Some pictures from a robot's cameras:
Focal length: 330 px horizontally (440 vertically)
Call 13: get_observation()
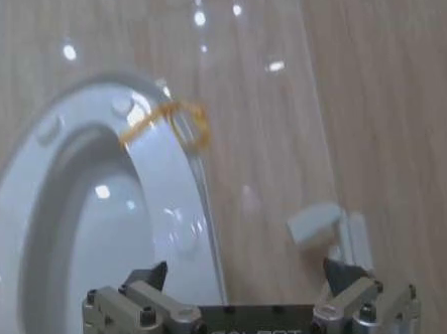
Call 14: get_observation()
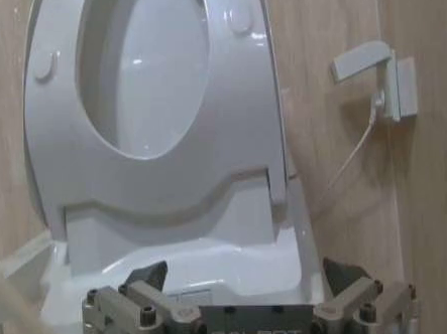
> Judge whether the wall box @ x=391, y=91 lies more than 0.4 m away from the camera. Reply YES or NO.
YES
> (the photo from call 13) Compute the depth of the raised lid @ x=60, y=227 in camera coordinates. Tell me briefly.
Around 0.550 m.
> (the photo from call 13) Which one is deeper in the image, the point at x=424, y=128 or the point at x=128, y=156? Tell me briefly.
The point at x=128, y=156.
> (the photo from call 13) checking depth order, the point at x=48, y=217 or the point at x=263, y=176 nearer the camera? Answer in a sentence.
The nearer one is the point at x=48, y=217.
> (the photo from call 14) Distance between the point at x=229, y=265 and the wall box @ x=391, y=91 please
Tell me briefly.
Straight line: 0.455 m.
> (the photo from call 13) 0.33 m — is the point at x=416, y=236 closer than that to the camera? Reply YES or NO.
NO
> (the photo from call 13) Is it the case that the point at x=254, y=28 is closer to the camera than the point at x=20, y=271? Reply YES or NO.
NO
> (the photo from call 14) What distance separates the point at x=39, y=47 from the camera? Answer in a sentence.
It's about 0.501 m away.
